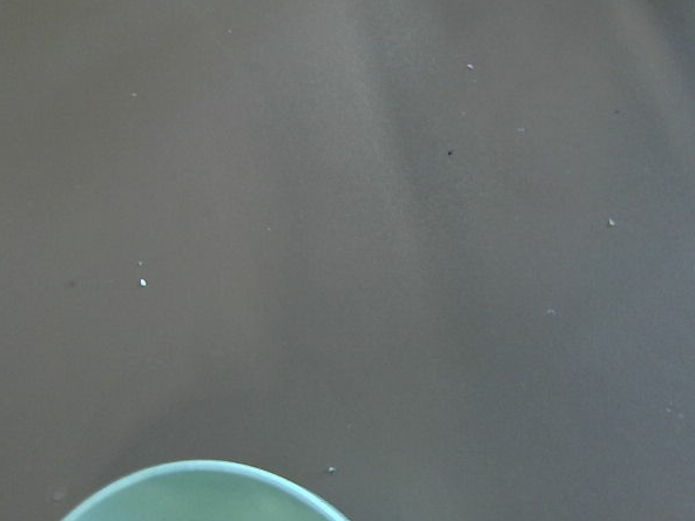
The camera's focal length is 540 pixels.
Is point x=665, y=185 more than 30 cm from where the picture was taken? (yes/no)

no

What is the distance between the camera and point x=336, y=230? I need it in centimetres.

roughly 23 cm

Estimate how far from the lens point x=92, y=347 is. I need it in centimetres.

roughly 24 cm

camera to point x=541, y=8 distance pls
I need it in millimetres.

roughly 245 mm

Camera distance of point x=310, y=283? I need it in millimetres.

roughly 230 mm

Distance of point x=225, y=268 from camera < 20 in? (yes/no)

yes

